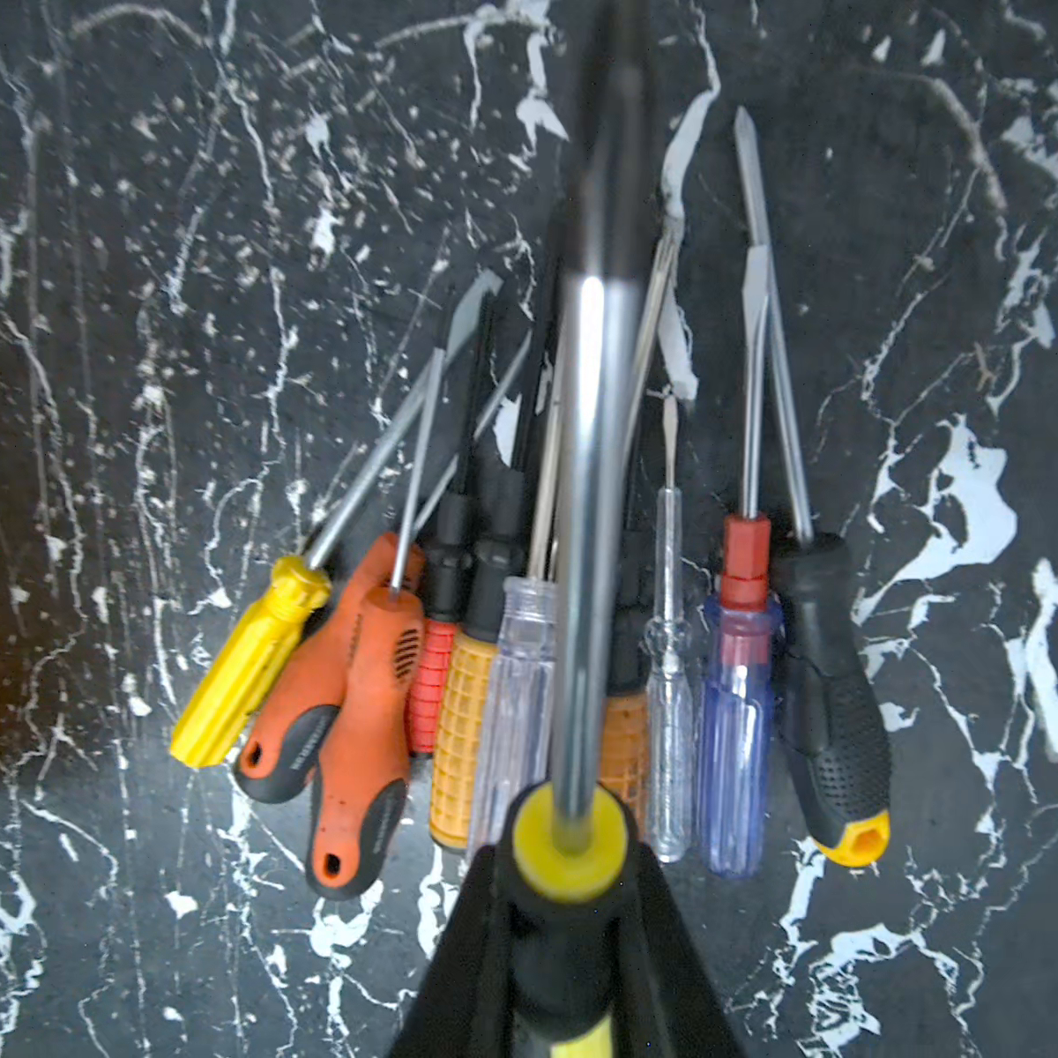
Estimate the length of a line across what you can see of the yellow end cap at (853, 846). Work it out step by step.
Physical size ≈ 1.8 cm
Edges: (827, 856), (891, 833)
Size in pixels = sqrt((891 - 827)^2 + (856 - 833)^2) = 68 px
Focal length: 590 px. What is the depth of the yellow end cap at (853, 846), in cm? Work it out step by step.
Distance = focal length * physical size / size in pixels = 590 * 1.8 / 68 = 15.6 cm
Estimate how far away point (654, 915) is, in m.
0.070
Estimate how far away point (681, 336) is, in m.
0.158
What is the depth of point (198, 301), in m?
0.165
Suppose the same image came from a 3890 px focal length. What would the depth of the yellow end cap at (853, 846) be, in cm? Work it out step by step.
Distance = focal length * physical size / size in pixels = 3890 * 1.8 / 68 = 103.0 cm
